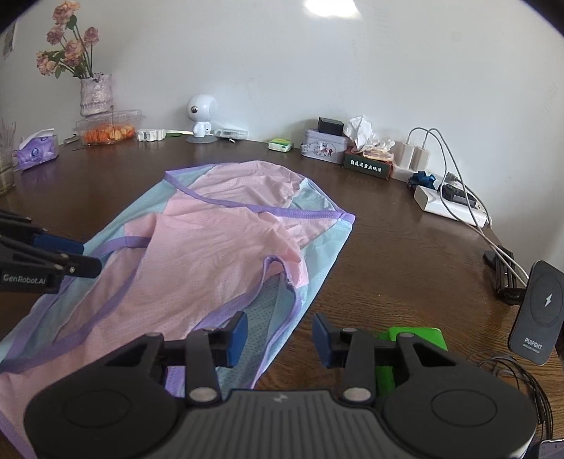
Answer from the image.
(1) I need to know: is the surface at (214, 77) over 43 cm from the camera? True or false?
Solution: True
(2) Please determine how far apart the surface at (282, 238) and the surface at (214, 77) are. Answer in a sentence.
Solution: In the real scene, the surface at (282, 238) and the surface at (214, 77) are separated by 62.5 cm, point to point.
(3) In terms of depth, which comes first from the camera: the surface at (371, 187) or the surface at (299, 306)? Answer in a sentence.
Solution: Comparing the surface at (371, 187) with the surface at (299, 306), the nearer to the camera is the surface at (299, 306).
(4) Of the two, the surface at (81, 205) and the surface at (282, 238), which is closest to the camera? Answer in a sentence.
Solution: Depth-wise, of the surface at (81, 205) and the surface at (282, 238), the nearer is the surface at (282, 238).
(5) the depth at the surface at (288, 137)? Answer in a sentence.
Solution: The surface at (288, 137) sits 65.5 cm from the camera.
